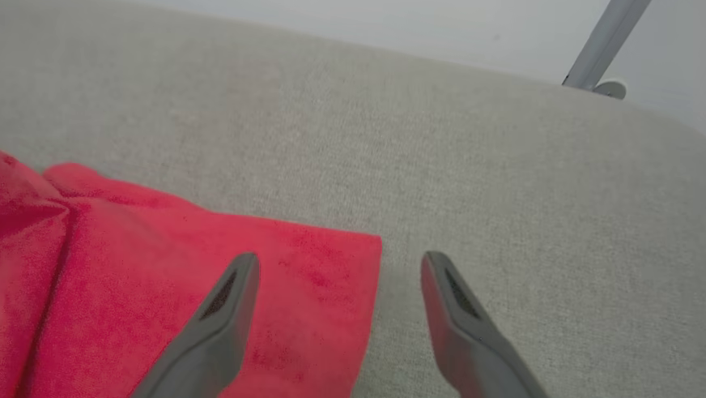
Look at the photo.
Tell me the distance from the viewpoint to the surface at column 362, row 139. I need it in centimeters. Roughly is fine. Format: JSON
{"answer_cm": 28}

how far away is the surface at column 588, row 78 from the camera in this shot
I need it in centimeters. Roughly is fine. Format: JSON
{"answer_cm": 53}

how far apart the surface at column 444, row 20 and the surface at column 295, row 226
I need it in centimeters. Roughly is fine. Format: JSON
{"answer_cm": 40}

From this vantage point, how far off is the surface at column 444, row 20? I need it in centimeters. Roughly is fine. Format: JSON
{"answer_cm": 50}

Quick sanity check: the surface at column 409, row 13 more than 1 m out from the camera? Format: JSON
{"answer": false}

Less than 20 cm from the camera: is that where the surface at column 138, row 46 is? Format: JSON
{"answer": false}

